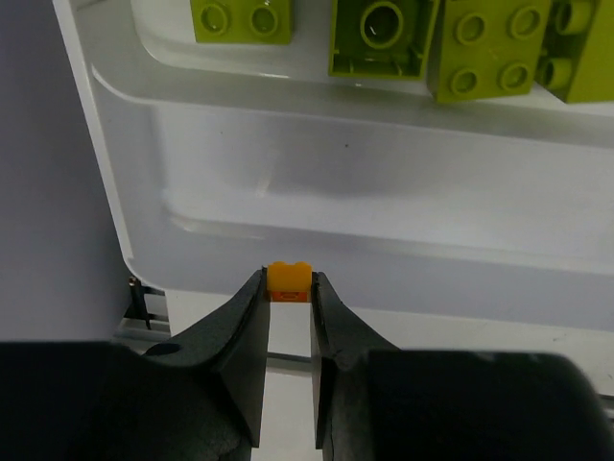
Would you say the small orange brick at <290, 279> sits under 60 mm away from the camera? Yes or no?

no

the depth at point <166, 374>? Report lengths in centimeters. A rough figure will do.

It's about 4 cm away.

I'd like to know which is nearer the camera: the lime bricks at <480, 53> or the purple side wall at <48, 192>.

Should be the lime bricks.

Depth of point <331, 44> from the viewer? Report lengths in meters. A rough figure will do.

I'd estimate 0.12 m.

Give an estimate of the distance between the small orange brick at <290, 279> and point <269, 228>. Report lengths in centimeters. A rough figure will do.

I get 7 cm.

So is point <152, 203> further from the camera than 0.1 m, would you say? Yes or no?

yes

